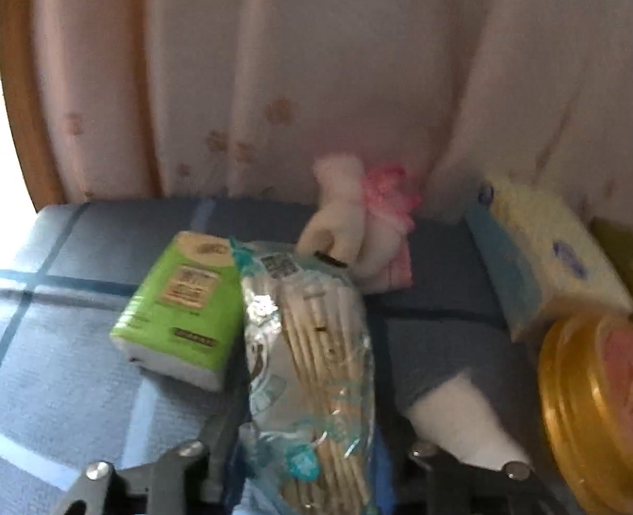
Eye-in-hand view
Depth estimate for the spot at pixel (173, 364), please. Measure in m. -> 0.117
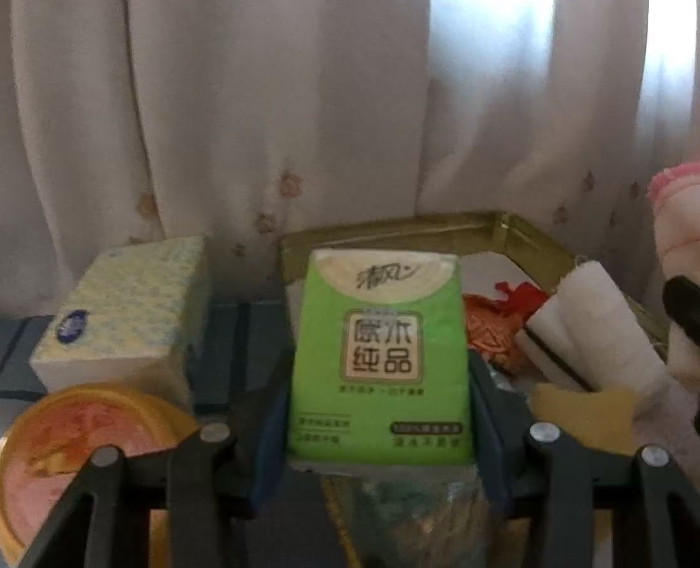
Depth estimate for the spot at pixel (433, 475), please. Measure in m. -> 0.096
